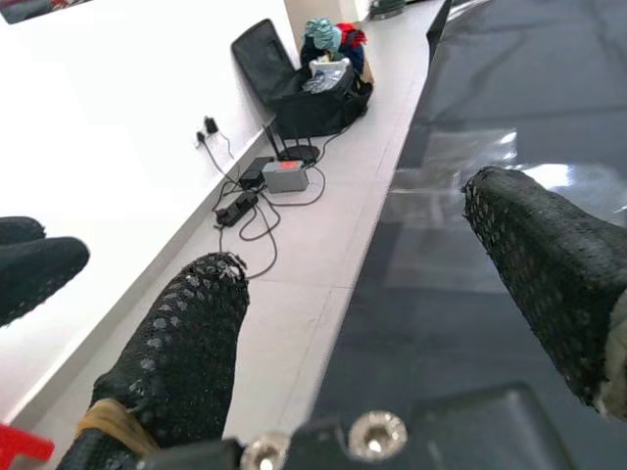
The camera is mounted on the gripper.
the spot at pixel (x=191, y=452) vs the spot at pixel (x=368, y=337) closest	the spot at pixel (x=191, y=452)
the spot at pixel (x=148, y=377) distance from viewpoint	6.6 centimeters
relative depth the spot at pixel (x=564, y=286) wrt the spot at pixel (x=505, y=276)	-2.1 centimeters
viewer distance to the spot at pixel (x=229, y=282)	9.5 centimeters
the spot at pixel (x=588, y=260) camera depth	6.3 centimeters
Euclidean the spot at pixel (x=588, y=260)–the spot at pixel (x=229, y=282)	7.2 centimeters
